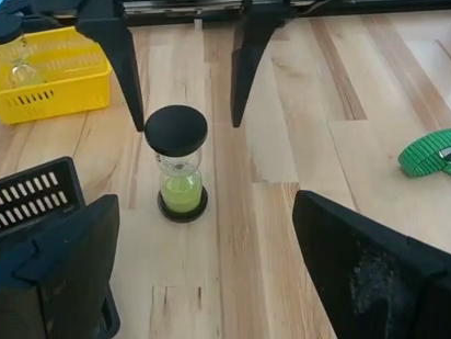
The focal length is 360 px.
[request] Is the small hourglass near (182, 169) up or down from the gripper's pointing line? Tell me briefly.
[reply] You'd move down.
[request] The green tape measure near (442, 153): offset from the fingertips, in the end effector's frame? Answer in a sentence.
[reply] The gripper should go 23.0 cm right, 6.1 cm down and 20.3 cm forward.
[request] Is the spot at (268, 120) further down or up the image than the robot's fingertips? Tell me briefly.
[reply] The spot at (268, 120) is further up in the image.
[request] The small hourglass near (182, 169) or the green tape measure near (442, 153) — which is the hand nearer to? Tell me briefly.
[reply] Nearer: the small hourglass
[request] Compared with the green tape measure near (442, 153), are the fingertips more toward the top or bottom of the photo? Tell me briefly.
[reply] The fingertips are nearer the bottom of the photo than the green tape measure near (442, 153).
